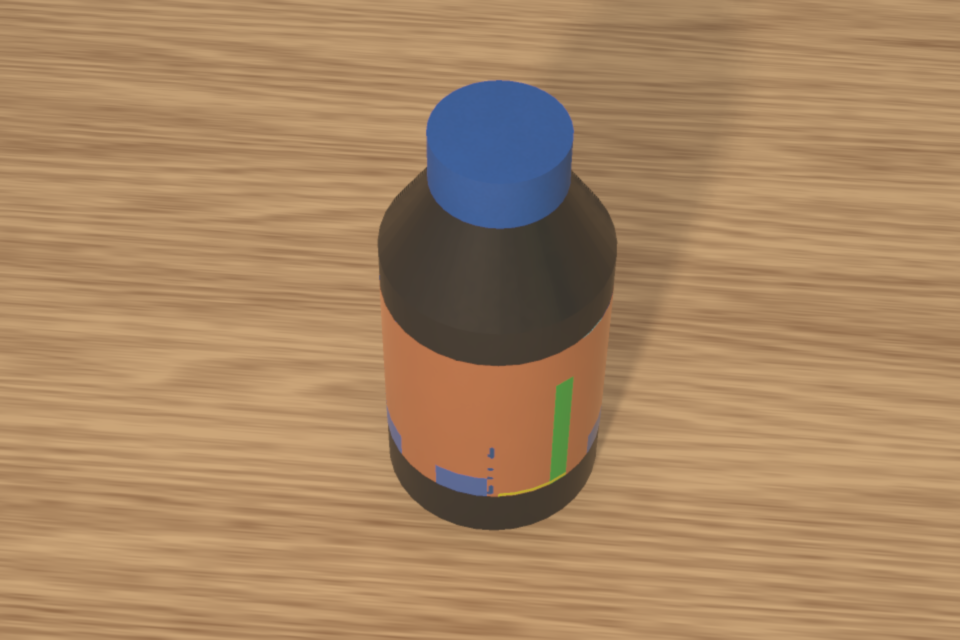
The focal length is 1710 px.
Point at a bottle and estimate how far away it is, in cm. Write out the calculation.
Position in the image: (495, 312)
Edges: (381, 310), (612, 299)
Size in pixels = sqrt((612 - 381)**2 + (310 - 299)**2) = 231 px
Actual size ~ 5.0 cm
Distance from the camera = focal length * actual size / size in pixels = 1710 * 5.0 / 231 = 37.0 cm
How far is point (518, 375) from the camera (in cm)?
36.8
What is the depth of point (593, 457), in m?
0.422
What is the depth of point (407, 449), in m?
0.406
